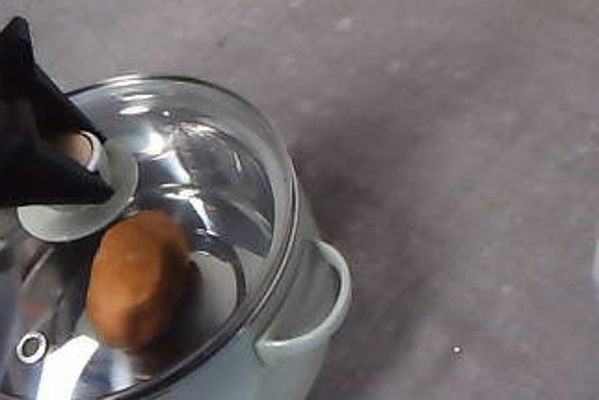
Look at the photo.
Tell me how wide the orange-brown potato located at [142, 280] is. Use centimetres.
6.5 centimeters
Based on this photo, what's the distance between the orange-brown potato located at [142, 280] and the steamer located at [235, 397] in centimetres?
9.7 centimeters
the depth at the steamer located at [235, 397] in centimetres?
45.5 centimeters
